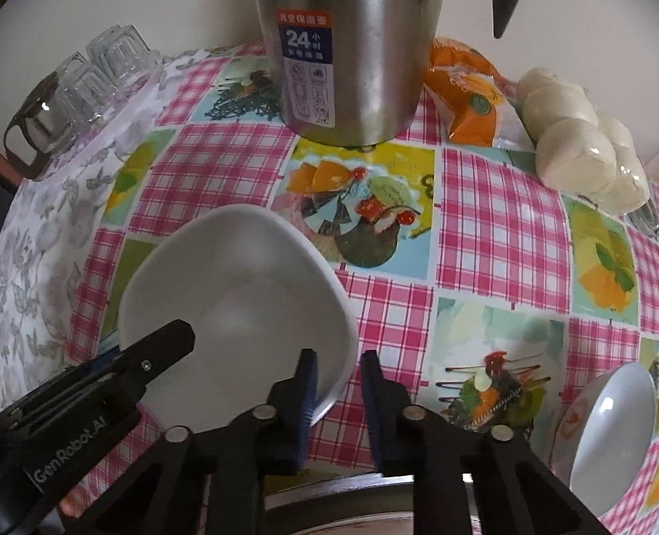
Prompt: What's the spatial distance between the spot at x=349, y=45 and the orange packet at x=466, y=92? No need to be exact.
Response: The distance is about 114 millimeters.

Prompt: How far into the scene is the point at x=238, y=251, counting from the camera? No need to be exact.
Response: That's 151 millimeters.

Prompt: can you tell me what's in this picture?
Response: a black gripper is reaching over a table with a pink checked, food-print tablecloth that holds white bowls, a tall metal container, an orange packet and some clear glasses.

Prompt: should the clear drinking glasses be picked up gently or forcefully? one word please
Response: gently

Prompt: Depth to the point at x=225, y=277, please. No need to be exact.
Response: The depth is 162 millimeters.

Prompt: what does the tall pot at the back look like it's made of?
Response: it looks like it's made of shiny metal, probably stainless steel.

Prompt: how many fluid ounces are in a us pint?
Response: 16 fluid ounces

